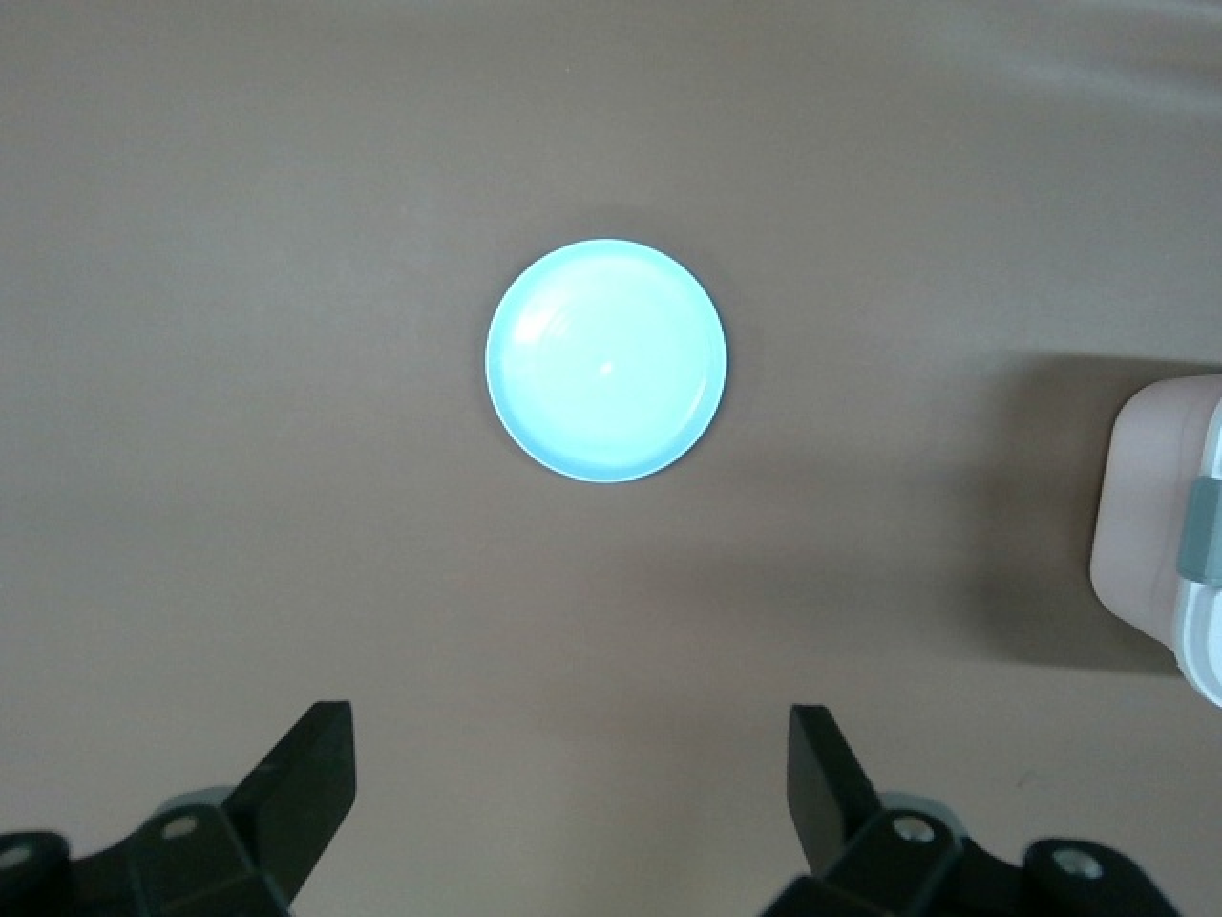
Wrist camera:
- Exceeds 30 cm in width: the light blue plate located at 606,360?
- No.
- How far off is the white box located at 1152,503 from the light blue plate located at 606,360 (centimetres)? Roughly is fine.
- 41 cm.
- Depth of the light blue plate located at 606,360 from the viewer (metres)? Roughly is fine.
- 0.58 m.
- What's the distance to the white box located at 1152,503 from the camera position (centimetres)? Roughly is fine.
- 52 cm.
